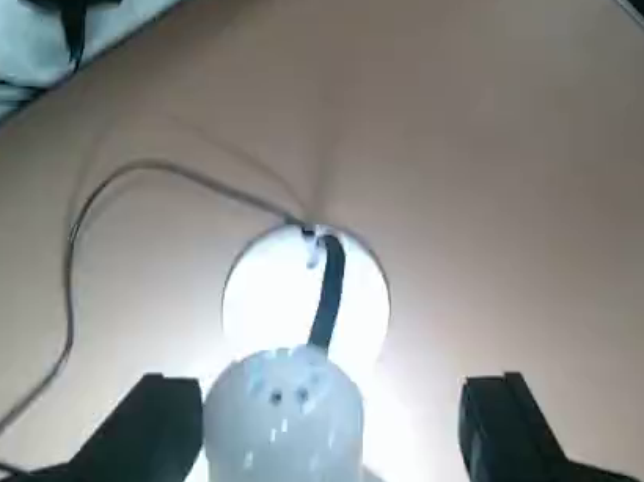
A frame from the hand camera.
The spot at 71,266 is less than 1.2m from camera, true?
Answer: Yes.
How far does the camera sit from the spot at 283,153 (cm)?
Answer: That's 55.0cm.
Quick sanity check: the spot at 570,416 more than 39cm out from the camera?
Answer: Yes.
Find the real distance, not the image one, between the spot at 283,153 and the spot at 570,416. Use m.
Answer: The distance is about 0.344m.
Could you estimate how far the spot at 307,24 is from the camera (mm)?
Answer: Depth: 574mm.
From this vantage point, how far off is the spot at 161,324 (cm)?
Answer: Somewhere near 51.6cm.
